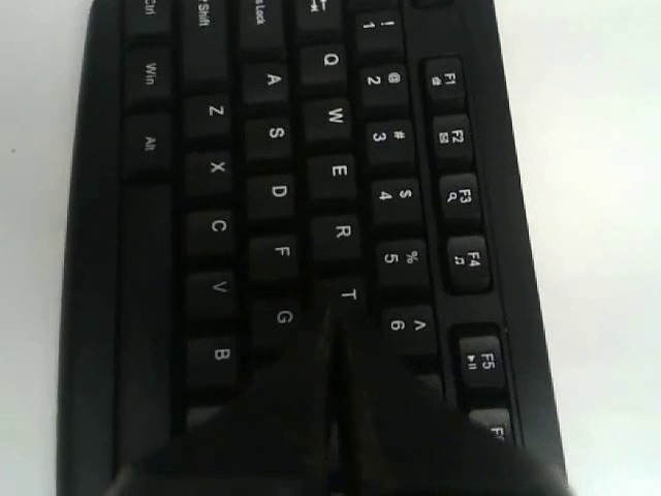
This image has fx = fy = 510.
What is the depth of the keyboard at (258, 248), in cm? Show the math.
True size ≈ 14.1 cm
Edges: (66, 248), (530, 248)
Apparent size = 530 - 66 = 464 px
Depth = focal length · true size / apparent size = 510 · 14.1 / 464 = 15.5 cm
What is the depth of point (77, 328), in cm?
15.3
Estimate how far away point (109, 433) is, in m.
0.144
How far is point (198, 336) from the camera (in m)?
0.146
